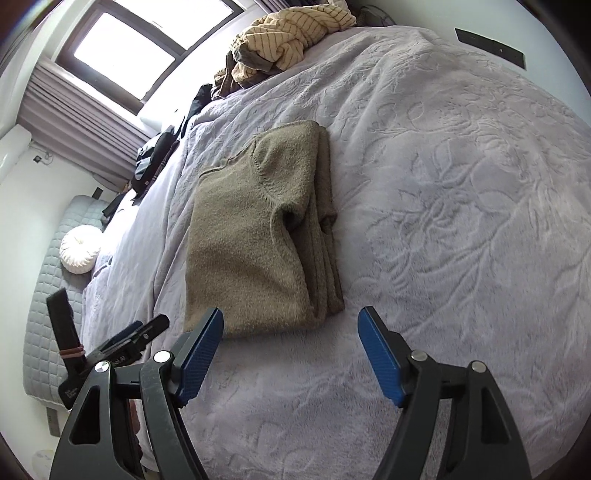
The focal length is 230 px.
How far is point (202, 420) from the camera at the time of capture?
0.196 meters

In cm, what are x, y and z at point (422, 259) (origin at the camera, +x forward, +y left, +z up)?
(13.7, -9.0, -0.5)

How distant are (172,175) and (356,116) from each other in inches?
24.69

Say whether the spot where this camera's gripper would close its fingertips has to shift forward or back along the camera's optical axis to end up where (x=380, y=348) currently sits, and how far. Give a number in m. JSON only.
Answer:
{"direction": "back", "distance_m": 0.048}

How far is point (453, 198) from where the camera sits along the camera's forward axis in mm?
131

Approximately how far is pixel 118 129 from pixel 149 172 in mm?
1276

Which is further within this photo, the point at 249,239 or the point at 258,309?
the point at 249,239

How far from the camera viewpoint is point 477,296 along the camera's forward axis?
0.097m

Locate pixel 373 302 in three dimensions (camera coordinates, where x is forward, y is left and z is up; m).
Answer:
(0.152, -0.060, -0.036)

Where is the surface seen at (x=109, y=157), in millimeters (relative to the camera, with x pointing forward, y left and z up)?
(1499, 1708, 895)

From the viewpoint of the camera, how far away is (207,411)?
0.199m

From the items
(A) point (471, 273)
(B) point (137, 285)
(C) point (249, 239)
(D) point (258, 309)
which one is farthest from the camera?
(B) point (137, 285)

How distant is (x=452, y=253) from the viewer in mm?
121

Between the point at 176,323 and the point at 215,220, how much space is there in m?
0.183

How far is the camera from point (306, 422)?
0.428ft

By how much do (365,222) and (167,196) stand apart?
0.585 m

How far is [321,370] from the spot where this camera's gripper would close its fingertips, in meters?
0.057

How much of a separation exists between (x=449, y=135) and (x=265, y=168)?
20.4 cm

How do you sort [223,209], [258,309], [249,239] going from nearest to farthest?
[258,309], [249,239], [223,209]

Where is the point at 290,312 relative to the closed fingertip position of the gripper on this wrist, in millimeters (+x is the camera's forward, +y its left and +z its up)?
(35, 1, -9)

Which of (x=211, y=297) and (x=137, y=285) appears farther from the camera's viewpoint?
(x=137, y=285)

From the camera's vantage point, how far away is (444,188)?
0.453 ft

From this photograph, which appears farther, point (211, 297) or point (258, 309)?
point (211, 297)

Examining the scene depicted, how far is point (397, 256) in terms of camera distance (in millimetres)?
153

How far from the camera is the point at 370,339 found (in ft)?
0.303

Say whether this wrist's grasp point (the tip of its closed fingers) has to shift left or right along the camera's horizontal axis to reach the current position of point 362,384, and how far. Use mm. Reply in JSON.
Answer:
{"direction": "right", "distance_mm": 46}

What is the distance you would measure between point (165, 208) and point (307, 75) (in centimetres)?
47.8
